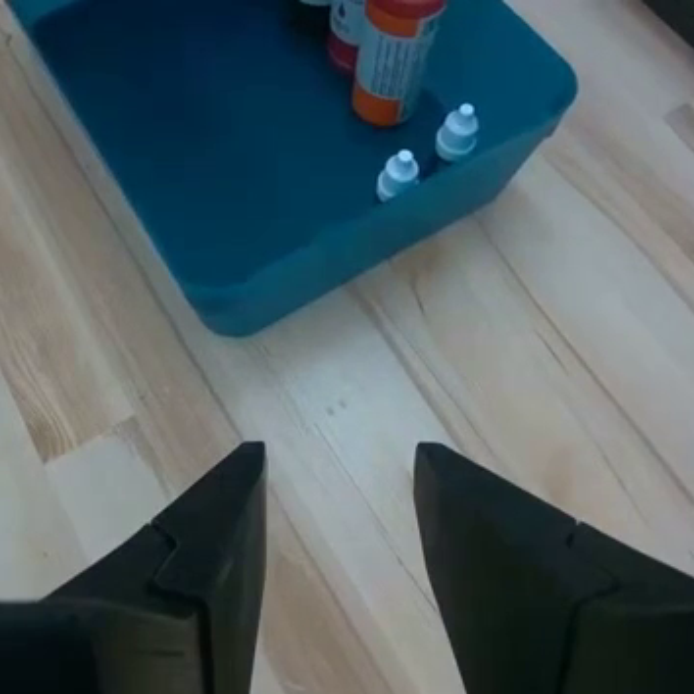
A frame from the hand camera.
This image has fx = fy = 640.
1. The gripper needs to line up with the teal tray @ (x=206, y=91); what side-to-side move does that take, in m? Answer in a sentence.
The lateral move that lines the hand up with the teal tray @ (x=206, y=91) is 0.051 m to the left.
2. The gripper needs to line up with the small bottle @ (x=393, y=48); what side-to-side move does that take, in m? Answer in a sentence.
The lateral move that lines the hand up with the small bottle @ (x=393, y=48) is 0.040 m to the right.
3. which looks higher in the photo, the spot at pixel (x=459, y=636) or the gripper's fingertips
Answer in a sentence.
In the photo, the gripper's fingertips appear higher than the spot at pixel (x=459, y=636).
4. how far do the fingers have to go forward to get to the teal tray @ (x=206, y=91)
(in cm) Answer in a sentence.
Moving straight along its axis, the tool tip reaches the level of the teal tray @ (x=206, y=91) after 27.7 cm.
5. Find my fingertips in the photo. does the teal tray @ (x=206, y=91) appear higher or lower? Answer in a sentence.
The teal tray @ (x=206, y=91) is higher in the photo.
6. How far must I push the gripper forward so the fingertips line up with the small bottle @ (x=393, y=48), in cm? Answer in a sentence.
Moving straight along its axis, the tool tip reaches the level of the small bottle @ (x=393, y=48) after 21.9 cm.
